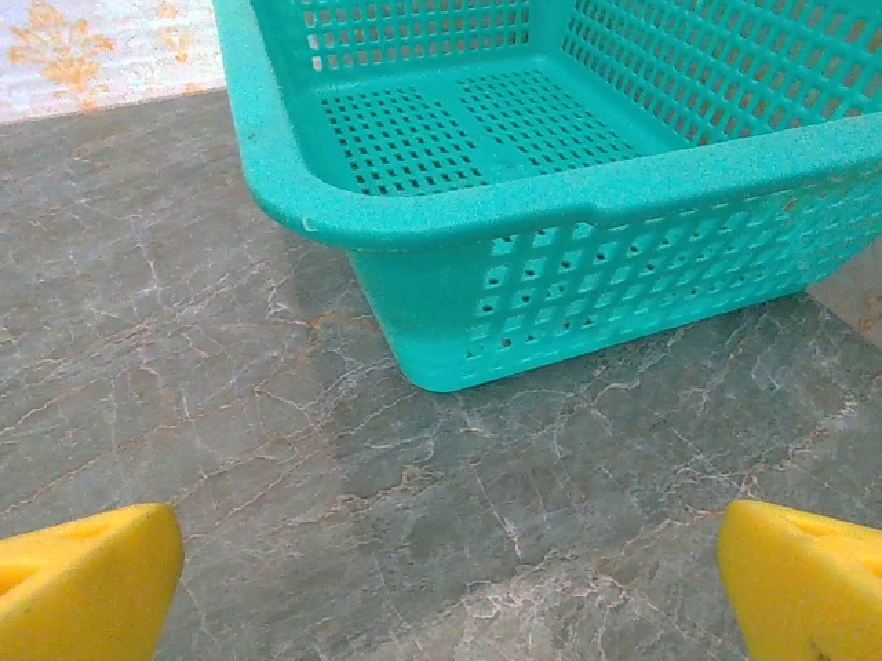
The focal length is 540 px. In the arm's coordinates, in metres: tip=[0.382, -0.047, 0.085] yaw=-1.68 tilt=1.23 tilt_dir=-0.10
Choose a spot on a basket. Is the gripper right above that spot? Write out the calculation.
Basket: pixel (546, 179)
Where the gripper would land: (455, 642)
Gap right in the image ~ 0.020 m
Gap up in the image ~ 0.055 m
Image right, in the arm's axes = (cos(yaw), sin(yaw)) = (cos(-1.68), sin(-1.68)) = (-0.109, -0.994)
Image up, in the arm's axes = (-sin(yaw), cos(yaw)) = (0.994, -0.109)
Move = gap right * image right + gap up * image up = 0.020 * (-0.109, -0.994) + 0.055 * (0.994, -0.109) = (0.052, -0.026) m
Target = tip + move = (0.382, -0.047) + (0.052, -0.026) = (0.434, -0.073) m
Length of the move = sqrt(0.052**2 + (-0.026)**2) = 0.058 m
Lined up (within 0.02 m)? 0.058 >= 0.02, so no
